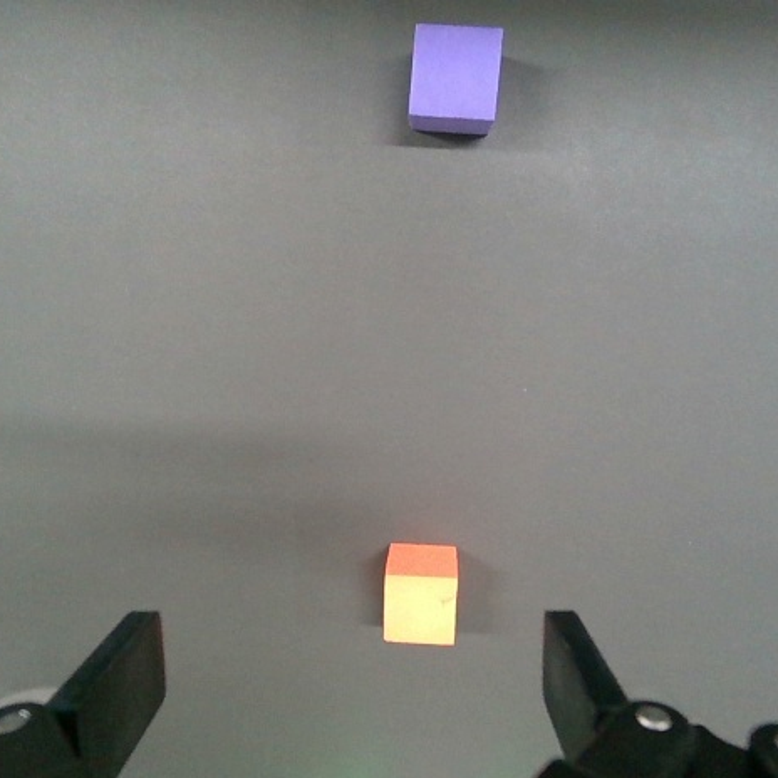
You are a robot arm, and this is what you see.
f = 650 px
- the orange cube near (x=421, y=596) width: 0.06 m
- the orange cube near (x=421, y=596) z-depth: 0.54 m
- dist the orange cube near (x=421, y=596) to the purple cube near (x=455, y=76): 0.40 m
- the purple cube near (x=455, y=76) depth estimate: 0.45 m
